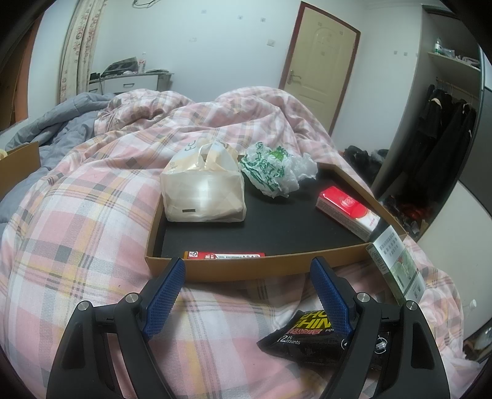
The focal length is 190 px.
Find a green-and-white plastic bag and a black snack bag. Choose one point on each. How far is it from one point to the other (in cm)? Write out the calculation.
Green-and-white plastic bag: at (275, 172), depth ≈ 24.1 cm
Black snack bag: at (308, 340), depth ≈ 10.1 cm
Difference in the image plane ≈ 13.7 cm
Depth difference = 24.1 - 10.1 = 14.0 cm
Total distance = √(difference in the image plane² + depth difference²) = √(13.7² + 14.0²) = 19.6 cm
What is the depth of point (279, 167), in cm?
23.9
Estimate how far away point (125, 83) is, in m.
1.08
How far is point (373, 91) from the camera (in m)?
1.36
